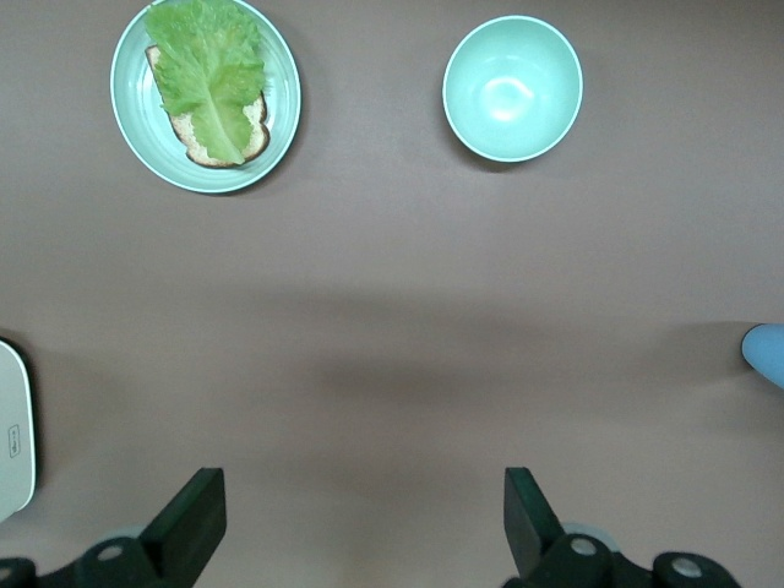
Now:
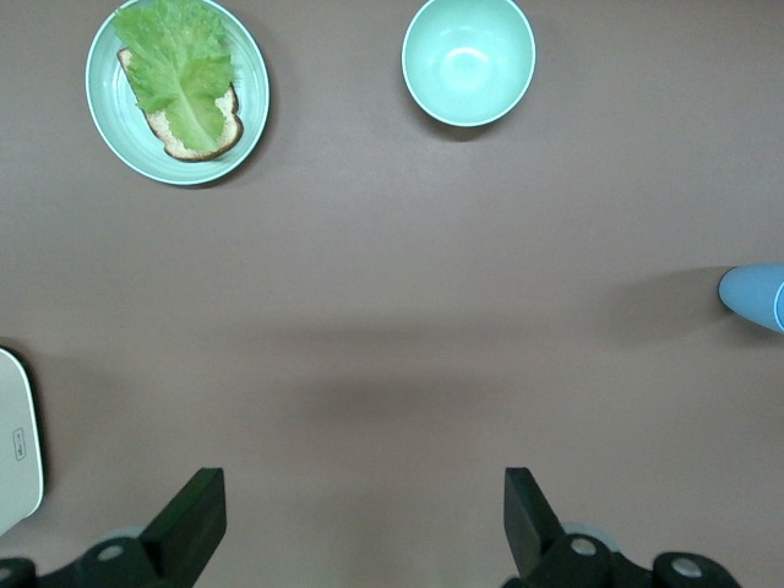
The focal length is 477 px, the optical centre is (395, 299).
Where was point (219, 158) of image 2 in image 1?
[243, 167]
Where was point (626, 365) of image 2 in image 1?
[638, 413]
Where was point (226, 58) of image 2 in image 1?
[258, 65]
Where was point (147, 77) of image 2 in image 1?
[175, 78]
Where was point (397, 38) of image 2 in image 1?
[439, 59]
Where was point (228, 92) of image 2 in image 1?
[258, 100]
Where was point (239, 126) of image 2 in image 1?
[266, 136]
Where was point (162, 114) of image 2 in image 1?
[187, 117]
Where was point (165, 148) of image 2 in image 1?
[188, 153]
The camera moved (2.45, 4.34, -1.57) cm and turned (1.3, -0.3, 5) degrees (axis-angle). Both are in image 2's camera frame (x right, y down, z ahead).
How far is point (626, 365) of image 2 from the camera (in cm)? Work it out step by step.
Same point in image 1: (638, 413)
Lens distortion: small
With the camera's turn undone = (638, 413) rotated by (-1.3, 0.3, -5) degrees = (652, 403)
Parallax in y = 403 - 365 = 38 px
Pixels from centre = 403 - 299 = 104 px
Depth = (focal length · move down - pixels from centre · move ahead) / parallax = (477 · 4.34 - 104 · (-1.57)) / 38 = (2070.18 - (-163.28)) / 38 = 2233.46 / 38 = 58.8 cm
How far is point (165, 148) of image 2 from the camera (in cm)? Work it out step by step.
Same point in image 1: (188, 153)
Lens distortion: small
With the camera's turn undone = (188, 153) rotated by (-1.3, 0.3, -5) degrees = (181, 183)
Parallax in y = 183 - 148 = 35 px
Pixels from centre = 183 - 299 = -116 px
Depth = (focal length · move down - pixels from centre · move ahead) / parallax = (477 · 4.34 - (-116) · (-1.57)) / 35 = (2070.18 - 182.12) / 35 = 1888.06 / 35 = 53.9 cm
